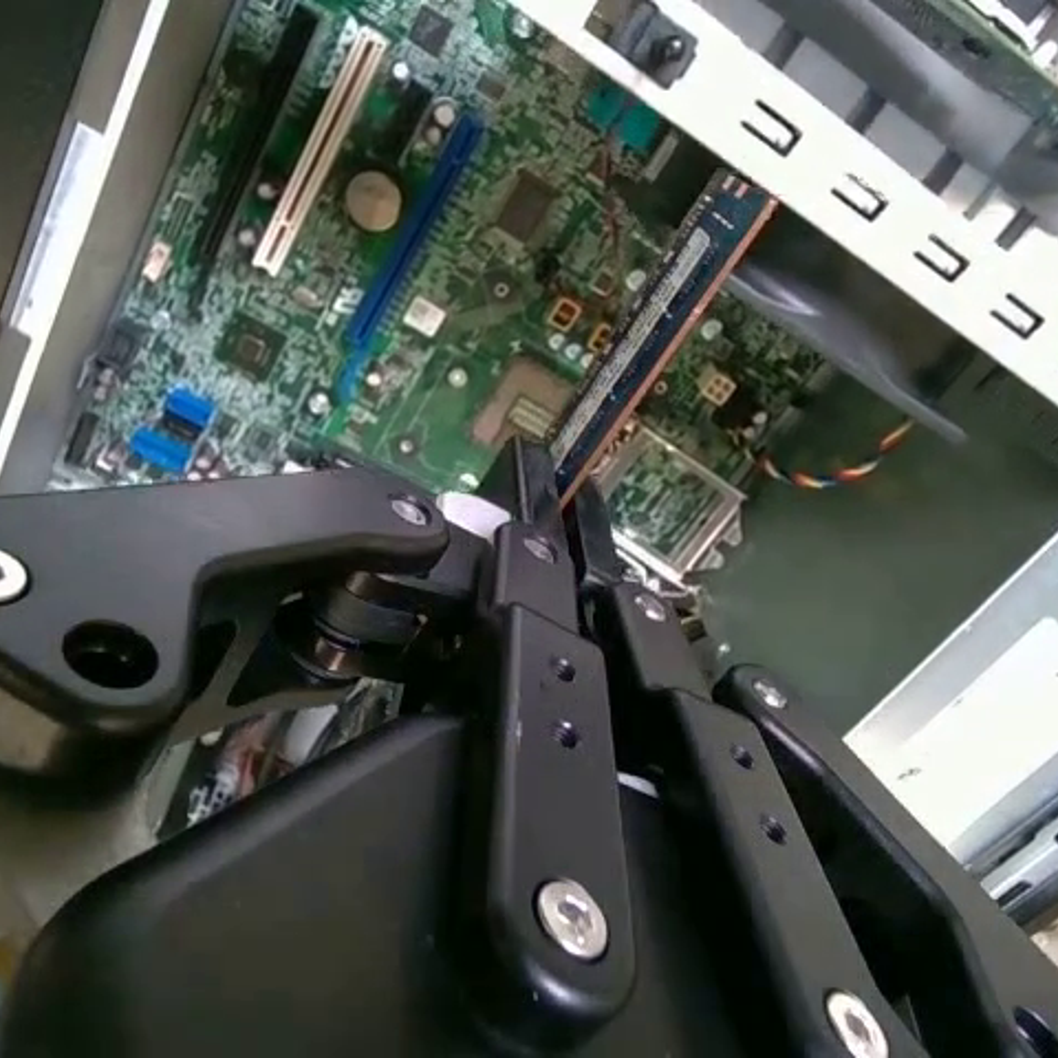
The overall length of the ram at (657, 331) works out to 5.3 cm.
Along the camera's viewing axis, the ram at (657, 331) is 13.9 cm out.
